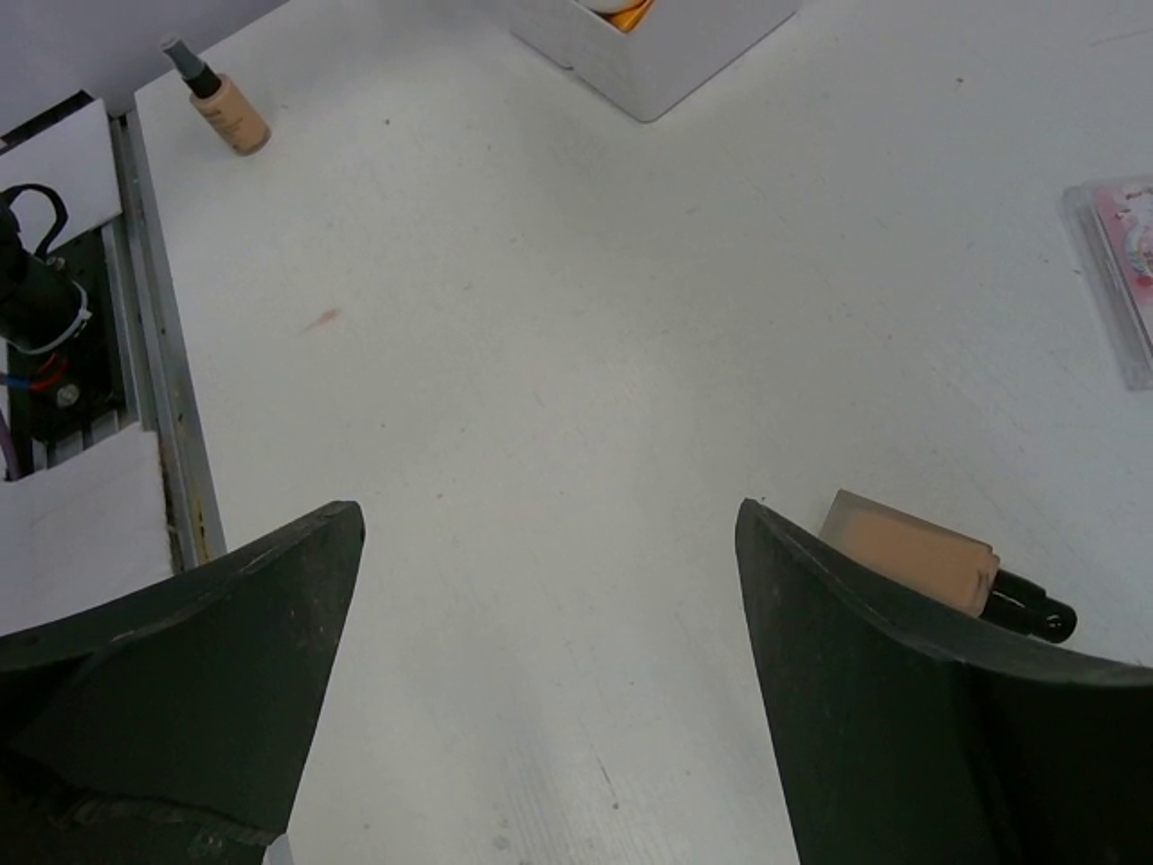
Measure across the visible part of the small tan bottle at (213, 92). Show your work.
True size ≈ 3.4 cm
Endpoints: (197, 107), (229, 78)
Size in pixels = √((229 − 197)² + (107 − 78)²) = 43 px
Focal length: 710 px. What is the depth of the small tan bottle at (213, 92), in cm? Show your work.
Distance = focal length × true size / size in pixels = 710 × 3.4 / 43 = 56.1 cm
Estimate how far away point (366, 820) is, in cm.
33.5
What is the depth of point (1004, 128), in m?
0.406
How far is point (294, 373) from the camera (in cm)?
47.1
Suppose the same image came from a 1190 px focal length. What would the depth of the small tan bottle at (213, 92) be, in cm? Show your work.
Distance = focal length × true size / size in pixels = 1190 × 3.4 / 43 = 94.1 cm
